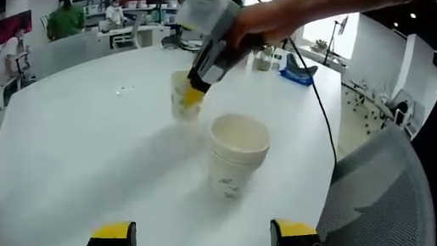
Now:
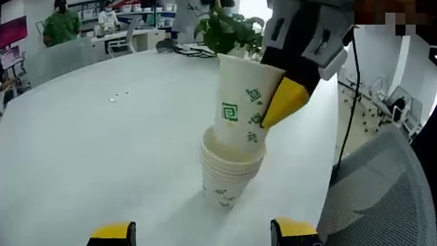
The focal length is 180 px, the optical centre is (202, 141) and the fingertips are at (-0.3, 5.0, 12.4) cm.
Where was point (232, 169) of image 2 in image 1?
[239, 158]
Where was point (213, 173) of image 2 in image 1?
[219, 162]
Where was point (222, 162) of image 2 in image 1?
[229, 151]
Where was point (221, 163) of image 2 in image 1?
[227, 151]
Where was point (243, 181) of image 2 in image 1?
[249, 171]
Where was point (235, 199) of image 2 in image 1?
[239, 190]
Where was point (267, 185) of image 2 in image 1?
[270, 179]
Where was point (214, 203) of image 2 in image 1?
[219, 193]
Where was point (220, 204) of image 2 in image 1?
[224, 195]
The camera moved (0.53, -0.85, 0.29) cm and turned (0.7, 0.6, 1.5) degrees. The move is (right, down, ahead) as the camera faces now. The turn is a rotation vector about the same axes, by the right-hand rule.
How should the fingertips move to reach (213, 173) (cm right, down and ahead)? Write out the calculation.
Match in image 1: (219, 162)
Lens distortion: small
Corrected for the turn = (219, 162) rotated by (-0.7, -0.6, -1.5) degrees = (218, 164)
Disparity in y = 164 - 173 = -9 px, too small to triangulate
Depth ≈ 20.1 cm
Right of the camera = (x - centre x) * depth / focal length = (213 - 202) * 20.1 / 180 = 1.2 cm
Down from the camera = (y - centre y) * depth / focal length = (173 - 141) * 20.1 / 180 = 3.6 cm
Offset = (right, down, depth) - fingertips = (1.2, 3.6, 20.1) - (-0.3, 5.0, 12.4) = (1.5, -1.4, 7.7) cm
Between the fingers? no
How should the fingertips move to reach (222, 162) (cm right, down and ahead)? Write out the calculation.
Match in image 1: (229, 151)
Lens distortion: small
Corrected for the turn = (229, 151) rotated by (-0.7, -0.6, -1.5) degrees = (227, 153)
Disparity in y = 153 - 162 = -9 px, too small to triangulate
Depth ≈ 18.3 cm
Right of the camera = (x - centre x) * depth / focal length = (222 - 202) * 18.3 / 180 = 2.0 cm
Down from the camera = (y - centre y) * depth / focal length = (162 - 141) * 18.3 / 180 = 2.1 cm
Offset = (right, down, depth) - fingertips = (2.0, 2.1, 18.3) - (-0.3, 5.0, 12.4) = (2.3, -2.9, 5.9) cm
Between the fingers? no
